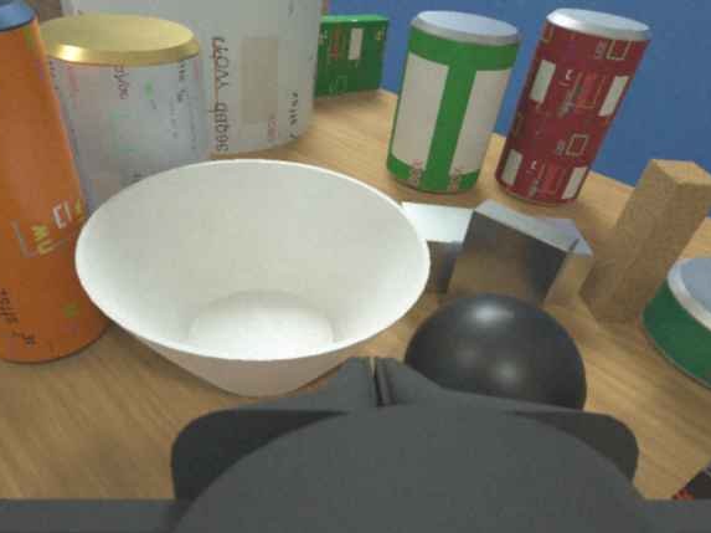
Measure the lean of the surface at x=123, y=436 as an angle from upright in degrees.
90
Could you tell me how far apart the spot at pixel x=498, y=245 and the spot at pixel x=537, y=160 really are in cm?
16
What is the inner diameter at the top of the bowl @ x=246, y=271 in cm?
13
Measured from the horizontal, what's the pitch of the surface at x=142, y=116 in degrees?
90
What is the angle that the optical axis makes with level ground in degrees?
36
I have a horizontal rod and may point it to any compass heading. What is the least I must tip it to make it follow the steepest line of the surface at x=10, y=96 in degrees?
90
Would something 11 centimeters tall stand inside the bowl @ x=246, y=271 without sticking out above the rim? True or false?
false
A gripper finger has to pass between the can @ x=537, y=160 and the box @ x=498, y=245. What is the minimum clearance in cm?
14
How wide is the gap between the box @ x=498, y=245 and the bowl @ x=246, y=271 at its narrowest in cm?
3
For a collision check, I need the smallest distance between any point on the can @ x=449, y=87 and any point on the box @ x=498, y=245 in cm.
12
